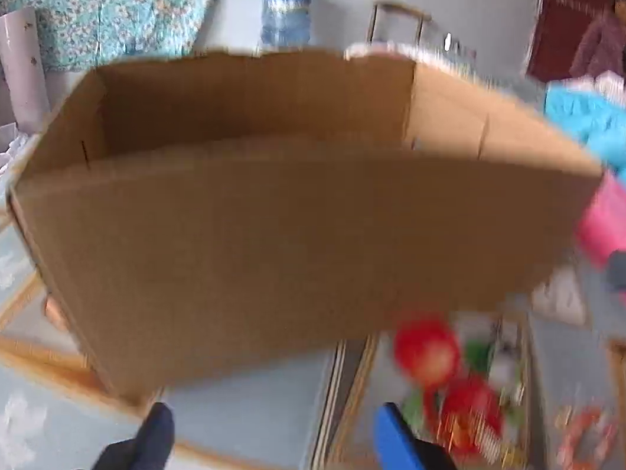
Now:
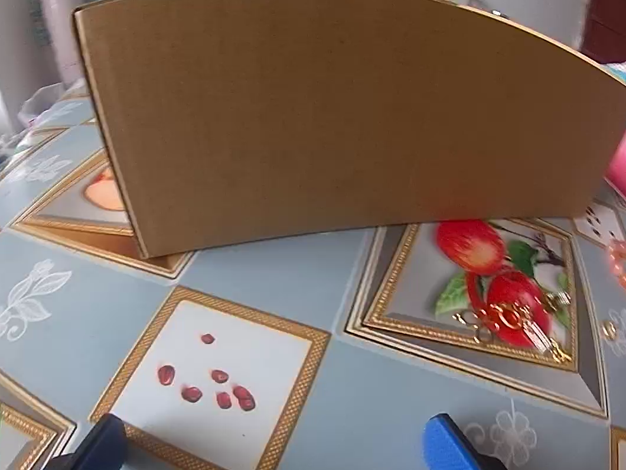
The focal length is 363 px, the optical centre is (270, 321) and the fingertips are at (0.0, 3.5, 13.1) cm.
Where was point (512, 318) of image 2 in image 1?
[466, 429]
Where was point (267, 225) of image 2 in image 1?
[230, 359]
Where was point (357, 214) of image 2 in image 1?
[319, 337]
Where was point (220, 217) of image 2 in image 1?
[185, 363]
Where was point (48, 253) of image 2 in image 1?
[19, 386]
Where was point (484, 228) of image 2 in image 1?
[442, 329]
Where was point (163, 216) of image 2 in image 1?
[129, 366]
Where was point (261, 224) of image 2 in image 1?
[225, 359]
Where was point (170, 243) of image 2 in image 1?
[139, 386]
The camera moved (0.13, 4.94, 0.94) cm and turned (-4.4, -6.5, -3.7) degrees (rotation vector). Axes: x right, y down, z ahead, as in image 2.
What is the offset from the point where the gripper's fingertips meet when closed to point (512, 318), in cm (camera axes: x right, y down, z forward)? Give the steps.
Match in image 1: (466, 429)
Lens distortion: too large to triangulate
Depth by eye ~ 13.9 cm
Right of the camera ~ 11.1 cm
Down from the camera ~ -0.1 cm
From the fingertips = (right, down, depth) - fingertips = (11.1, -0.1, 13.9) - (0.0, 3.5, 13.1) = (11.1, -3.6, 0.8) cm
Would closing now pinch that exact spot? no
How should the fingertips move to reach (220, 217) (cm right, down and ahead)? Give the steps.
Match in image 1: (185, 363)
Lens distortion: small
Without the rotation = (185, 363) rotated by (4.4, 6.5, 3.7) degrees = (226, 330)
Shift in y = 330 - 217 = 113 px
Pixels from centre = 330 - 321 = 9 px
Depth = (focal length * move down - pixels from centre * move ahead) / shift = (363 * 4.94 - 9 * 0.94) / 113 = (1793.22 - 8.46) / 113 = 1784.76 / 113 = 15.8 cm
Right of the camera ~ -2.2 cm
Down from the camera ~ -4.7 cm
From the fingertips = (right, down, depth) - fingertips = (-2.2, -4.7, 15.8) - (0.0, 3.5, 13.1) = (-2.2, -8.2, 2.7) cm
Would closing now pinch that exact spot? no
